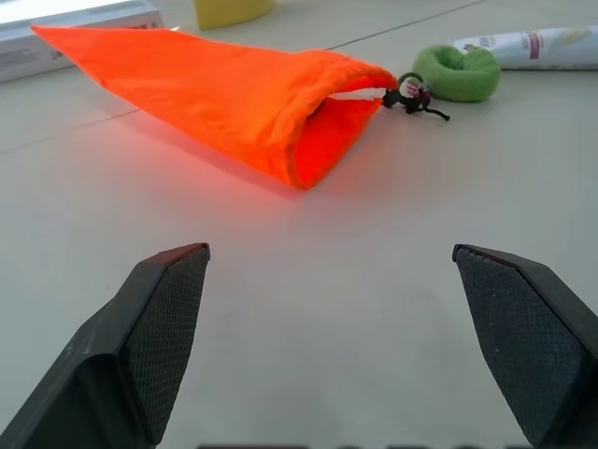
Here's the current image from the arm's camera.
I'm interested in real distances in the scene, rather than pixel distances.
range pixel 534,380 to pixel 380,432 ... 5.3 centimeters
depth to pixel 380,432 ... 10.7 centimeters
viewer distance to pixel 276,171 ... 17.5 centimeters
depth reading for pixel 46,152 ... 25.2 centimeters
